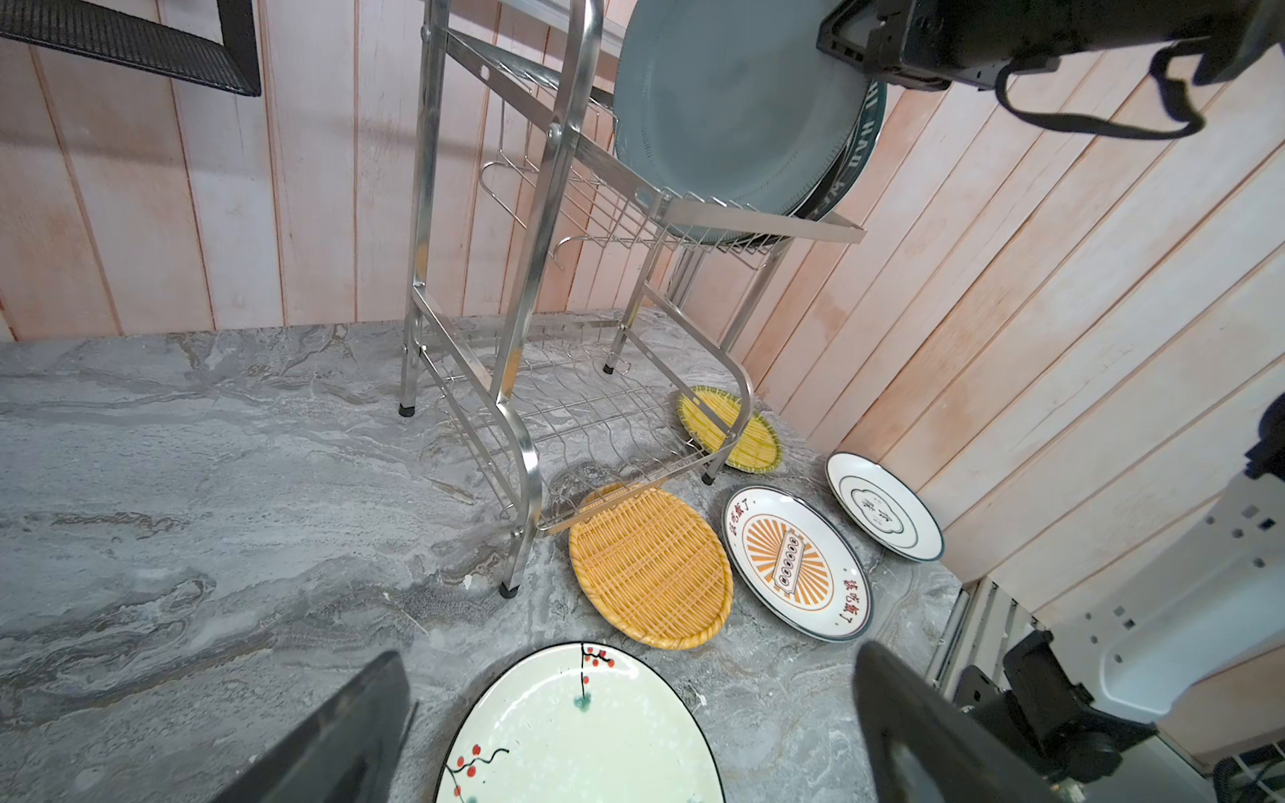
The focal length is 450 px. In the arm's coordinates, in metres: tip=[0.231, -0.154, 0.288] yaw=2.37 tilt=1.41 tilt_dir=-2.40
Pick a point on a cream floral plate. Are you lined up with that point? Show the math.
Cream floral plate: at (577, 729)
Spot straight below the gripper: below the image
Error right in the image ≈ 0.059 m
Error up in the image ≈ 0.096 m
Image right, in the arm's axes = (cos(yaw), sin(yaw)) = (cos(2.37), sin(2.37)) = (-0.717, 0.697)
Image up, in the arm's axes = (-sin(yaw), cos(yaw)) = (-0.697, -0.717)
Move = error right × image right + error up × image up = 0.059 × (-0.717, 0.697) + 0.096 × (-0.697, -0.717) = (-0.109, -0.028) m
Goal = tip + move = (0.231, -0.154) + (-0.109, -0.028) = (0.122, -0.182) m
Length of the move = √((-0.109)² + (-0.028)²) = 0.113 m
Lined up (within 0.02 m)? 0.113 ≥ 0.02, so no
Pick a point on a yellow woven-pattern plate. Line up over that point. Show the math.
Yellow woven-pattern plate: at (649, 559)
Spot straight below the gripper: below the image
Error right in the image ≈ 0.120 m
Error up in the image ≈ 0.249 m
Image right, in the arm's axes = (cos(yaw), sin(yaw)) = (cos(2.37), sin(2.37)) = (-0.717, 0.697)
Image up, in the arm's axes = (-sin(yaw), cos(yaw)) = (-0.697, -0.717)
Move = error right × image right + error up × image up = 0.120 × (-0.717, 0.697) + 0.249 × (-0.697, -0.717) = (-0.260, -0.095) m
Goal = tip + move = (0.231, -0.154) + (-0.260, -0.095) = (-0.029, -0.249) m
Length of the move = √((-0.260)² + (-0.095)²) = 0.277 m
Lined up before moving (within 0.02 m)? 0.277 ≥ 0.02, so no
